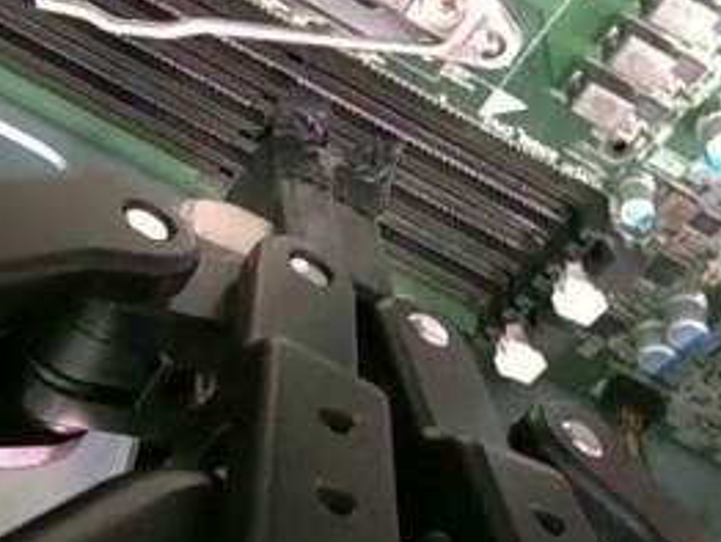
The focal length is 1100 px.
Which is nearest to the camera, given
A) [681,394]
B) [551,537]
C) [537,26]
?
[551,537]

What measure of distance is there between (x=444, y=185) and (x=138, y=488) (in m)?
0.144

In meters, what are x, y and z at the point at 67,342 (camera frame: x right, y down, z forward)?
(-0.029, 0.007, 0.105)

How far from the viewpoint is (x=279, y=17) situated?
20.3cm

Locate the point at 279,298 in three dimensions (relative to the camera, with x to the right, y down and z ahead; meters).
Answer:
(-0.008, 0.003, 0.112)

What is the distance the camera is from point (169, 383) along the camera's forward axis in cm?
11.2

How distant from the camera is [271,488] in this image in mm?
79

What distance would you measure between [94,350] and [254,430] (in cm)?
2.7

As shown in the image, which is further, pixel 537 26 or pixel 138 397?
pixel 537 26

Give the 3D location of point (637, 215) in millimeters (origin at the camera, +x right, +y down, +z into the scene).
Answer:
(51, -10, 213)

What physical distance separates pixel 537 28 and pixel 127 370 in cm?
11.9

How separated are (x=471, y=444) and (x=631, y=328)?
0.479 ft

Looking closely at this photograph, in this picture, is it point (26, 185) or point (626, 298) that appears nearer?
point (26, 185)

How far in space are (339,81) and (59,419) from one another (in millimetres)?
114

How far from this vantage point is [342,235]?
141 mm

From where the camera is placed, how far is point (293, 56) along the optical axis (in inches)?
8.05

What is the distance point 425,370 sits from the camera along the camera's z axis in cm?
11.9

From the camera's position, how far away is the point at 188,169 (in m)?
0.225

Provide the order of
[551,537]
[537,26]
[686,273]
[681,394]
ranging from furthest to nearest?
[681,394], [686,273], [537,26], [551,537]

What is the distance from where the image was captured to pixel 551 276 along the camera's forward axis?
21.8 cm

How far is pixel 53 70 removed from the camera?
0.700ft

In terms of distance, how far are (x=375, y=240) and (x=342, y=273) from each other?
0.021m

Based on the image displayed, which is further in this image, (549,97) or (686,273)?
(686,273)
